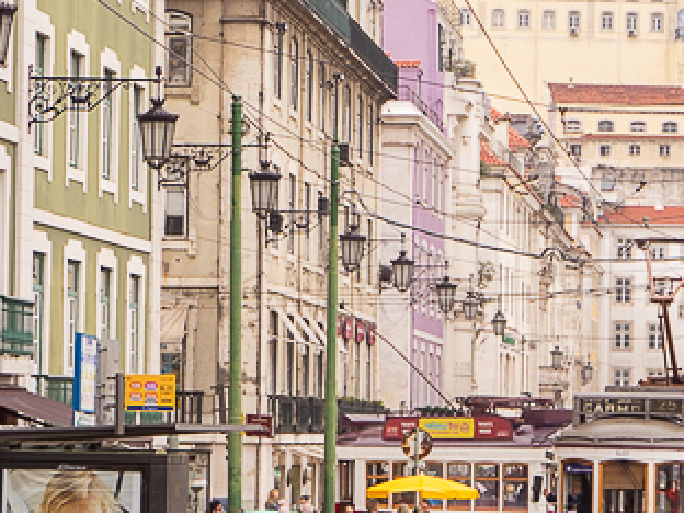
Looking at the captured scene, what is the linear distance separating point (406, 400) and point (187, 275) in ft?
67.4

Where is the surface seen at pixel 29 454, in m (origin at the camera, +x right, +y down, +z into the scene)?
(-2.43, 1.54, 18.62)

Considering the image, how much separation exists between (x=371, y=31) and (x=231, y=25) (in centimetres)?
1572

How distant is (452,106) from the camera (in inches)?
3115

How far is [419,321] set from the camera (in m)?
73.0

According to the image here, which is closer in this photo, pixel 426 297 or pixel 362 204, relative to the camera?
pixel 362 204

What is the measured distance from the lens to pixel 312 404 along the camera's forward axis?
55.6 m

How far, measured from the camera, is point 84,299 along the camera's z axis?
37974 mm

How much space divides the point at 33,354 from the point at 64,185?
3.67m

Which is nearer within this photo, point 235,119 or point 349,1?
point 235,119

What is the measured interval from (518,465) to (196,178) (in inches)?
481

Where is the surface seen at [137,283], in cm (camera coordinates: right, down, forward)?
(-355, 48, 4160)

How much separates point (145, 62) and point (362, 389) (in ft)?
82.5

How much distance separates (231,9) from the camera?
52.1 meters

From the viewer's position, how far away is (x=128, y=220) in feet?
133

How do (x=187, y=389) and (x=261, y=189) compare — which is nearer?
(x=261, y=189)

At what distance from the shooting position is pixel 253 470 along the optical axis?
5005 cm

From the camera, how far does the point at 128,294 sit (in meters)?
40.8

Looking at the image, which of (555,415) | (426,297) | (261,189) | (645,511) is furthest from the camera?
(426,297)

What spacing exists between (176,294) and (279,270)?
8.99 ft

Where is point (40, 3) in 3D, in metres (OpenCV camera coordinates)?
(-4.39, -3.69, 35.03)

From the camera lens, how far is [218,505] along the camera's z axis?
23.8m

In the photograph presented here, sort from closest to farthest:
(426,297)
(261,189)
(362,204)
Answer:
1. (261,189)
2. (362,204)
3. (426,297)
